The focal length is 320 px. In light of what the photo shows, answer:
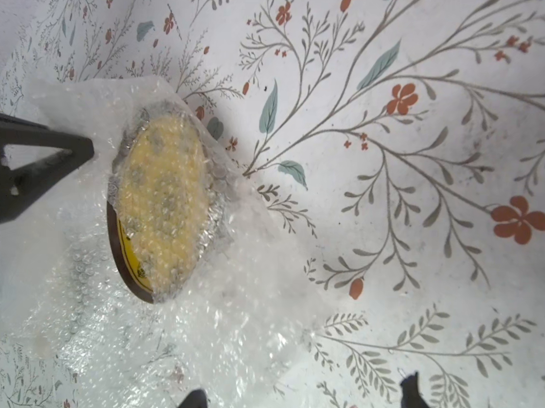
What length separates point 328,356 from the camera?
0.18 m

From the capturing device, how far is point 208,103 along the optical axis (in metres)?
0.27

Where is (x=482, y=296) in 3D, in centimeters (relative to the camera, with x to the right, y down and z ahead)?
(9.2, 3.7, 12.9)

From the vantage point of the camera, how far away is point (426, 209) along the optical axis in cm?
14.8

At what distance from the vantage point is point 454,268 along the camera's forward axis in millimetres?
137

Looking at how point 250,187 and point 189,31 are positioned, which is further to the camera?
point 189,31

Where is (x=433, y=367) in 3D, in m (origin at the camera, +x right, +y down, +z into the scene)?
(0.076, 0.071, 0.139)

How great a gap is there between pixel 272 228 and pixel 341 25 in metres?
0.12

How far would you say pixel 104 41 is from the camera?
0.41m

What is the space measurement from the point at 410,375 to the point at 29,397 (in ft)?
1.94

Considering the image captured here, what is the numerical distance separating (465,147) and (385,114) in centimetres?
4.4

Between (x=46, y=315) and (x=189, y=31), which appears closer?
(x=189, y=31)

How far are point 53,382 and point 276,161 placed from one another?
44.9cm

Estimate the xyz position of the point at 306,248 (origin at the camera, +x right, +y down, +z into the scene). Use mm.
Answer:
(22, 25, 193)

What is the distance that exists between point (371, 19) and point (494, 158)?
98mm

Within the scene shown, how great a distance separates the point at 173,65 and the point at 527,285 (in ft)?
1.00

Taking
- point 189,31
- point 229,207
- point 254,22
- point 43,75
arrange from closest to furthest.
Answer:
point 229,207, point 254,22, point 189,31, point 43,75

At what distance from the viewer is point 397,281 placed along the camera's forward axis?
0.15 m

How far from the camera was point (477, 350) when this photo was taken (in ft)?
0.42

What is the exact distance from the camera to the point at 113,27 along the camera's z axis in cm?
39.6

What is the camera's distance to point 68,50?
48.6cm

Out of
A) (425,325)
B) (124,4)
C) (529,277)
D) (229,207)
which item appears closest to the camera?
(529,277)
